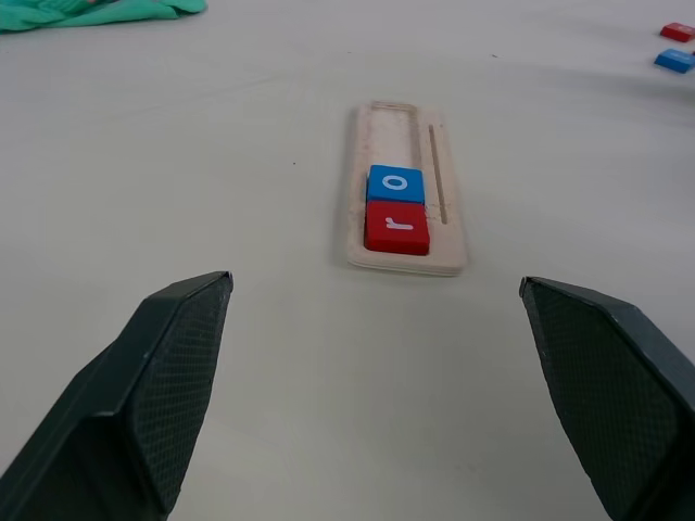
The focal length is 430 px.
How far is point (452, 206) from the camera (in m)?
0.246
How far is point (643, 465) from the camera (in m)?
0.062
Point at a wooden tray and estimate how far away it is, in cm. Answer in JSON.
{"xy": [451, 234], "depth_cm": 22.9}
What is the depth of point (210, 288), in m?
0.087
